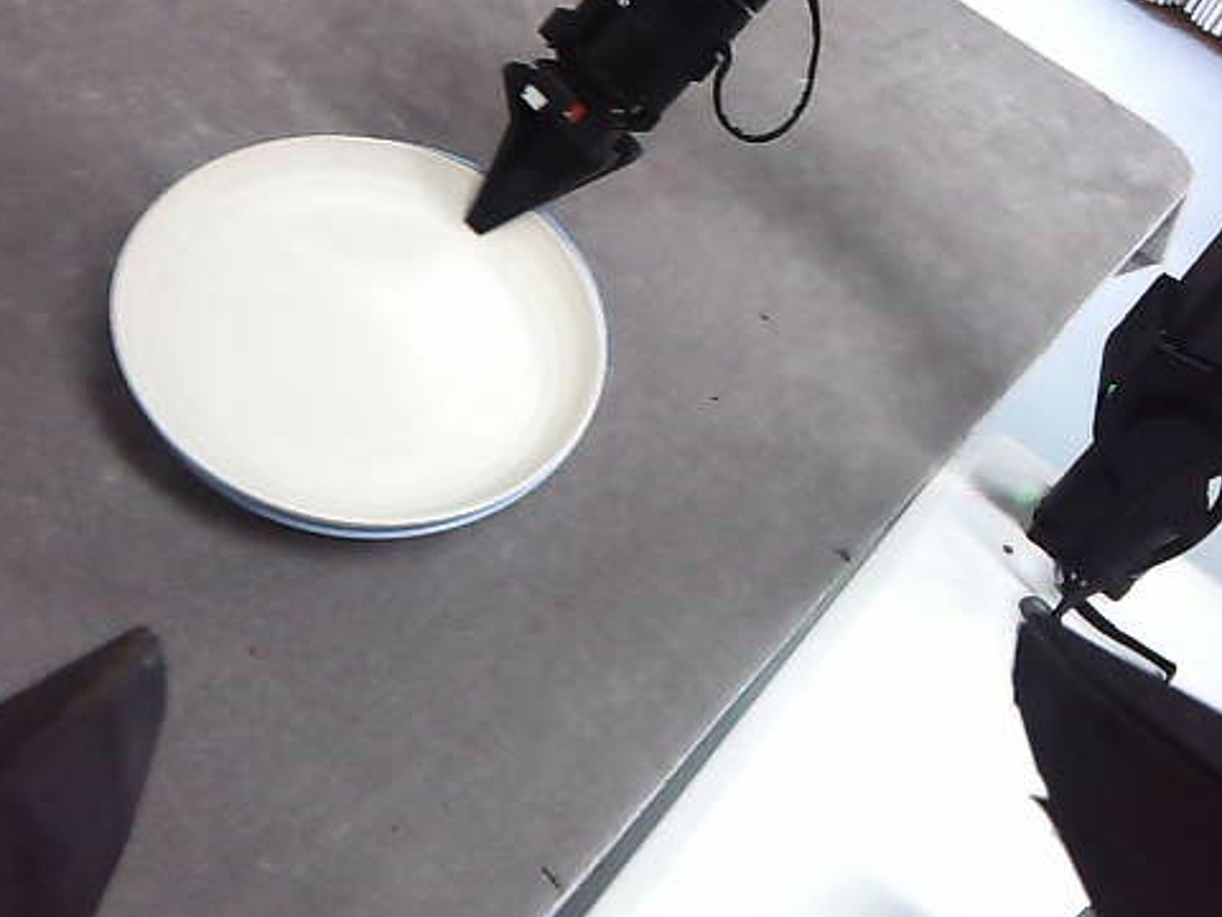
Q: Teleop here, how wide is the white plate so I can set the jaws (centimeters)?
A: Around 22.0 centimetres
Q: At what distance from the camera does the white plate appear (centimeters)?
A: Around 52.8 centimetres
